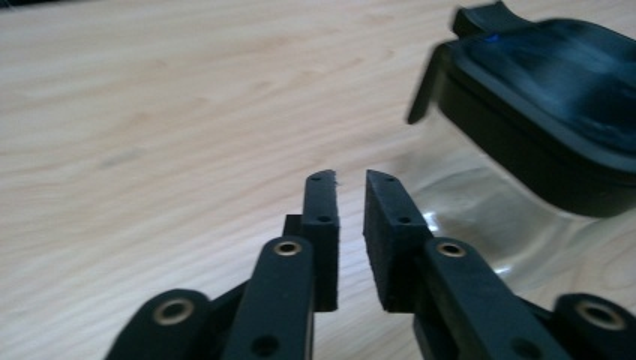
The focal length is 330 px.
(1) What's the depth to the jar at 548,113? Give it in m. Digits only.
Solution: 0.093
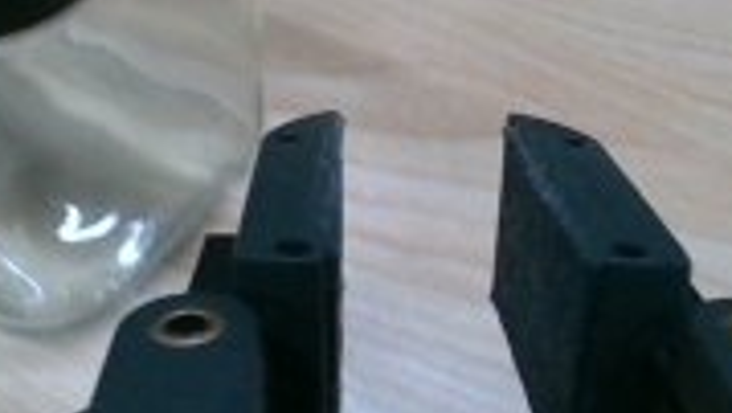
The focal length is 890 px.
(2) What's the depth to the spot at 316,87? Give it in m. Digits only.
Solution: 0.199
